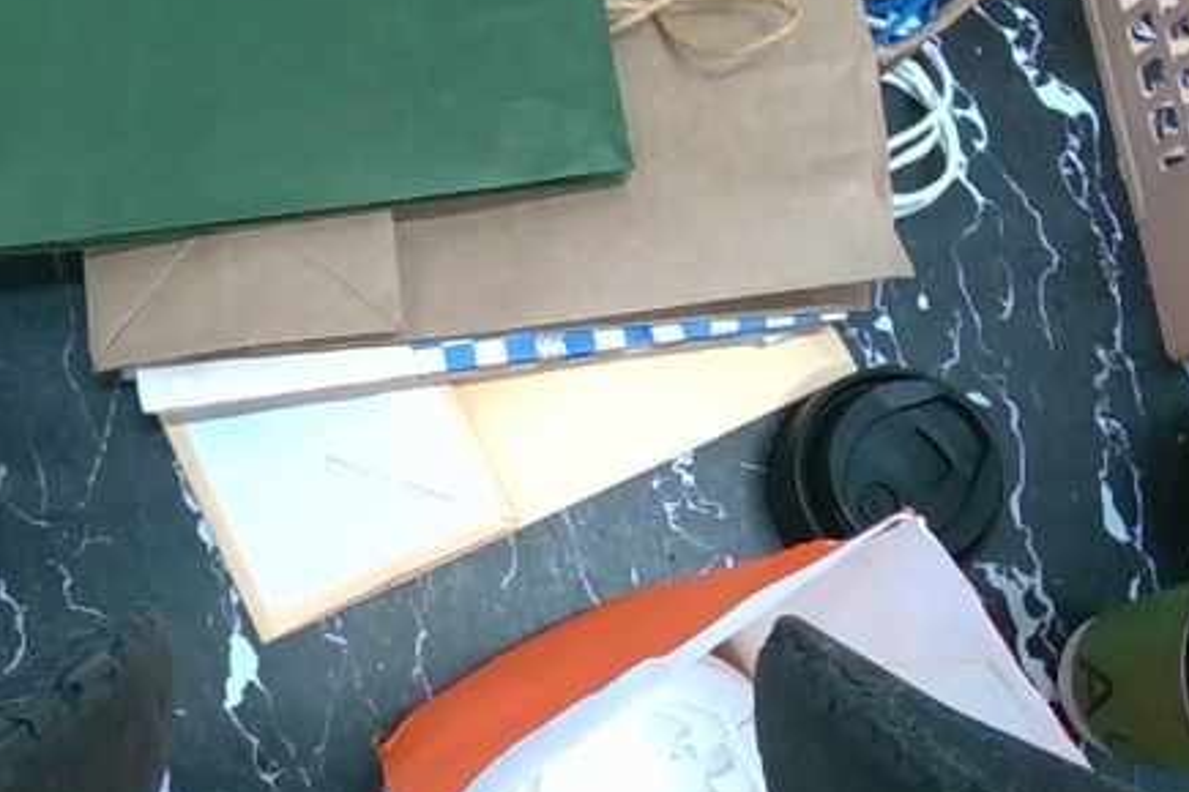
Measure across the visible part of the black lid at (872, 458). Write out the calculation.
Real span: about 8.8 cm
Opposite edges: (773, 449), (1002, 471)
Span in pixels = sqrt((1002 - 773)^2 + (471 - 449)^2) = 230 px
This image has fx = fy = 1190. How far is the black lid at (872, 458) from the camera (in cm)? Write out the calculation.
Distance from the camera = focal length * real span / span in pixels = 1190 * 8.8 / 230 = 45.5 cm
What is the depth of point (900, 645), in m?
0.225
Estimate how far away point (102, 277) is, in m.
0.437
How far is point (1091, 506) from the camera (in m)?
0.503
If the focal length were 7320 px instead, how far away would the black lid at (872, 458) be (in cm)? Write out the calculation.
Distance from the camera = focal length * real span / span in pixels = 7320 * 8.8 / 230 = 280.1 cm
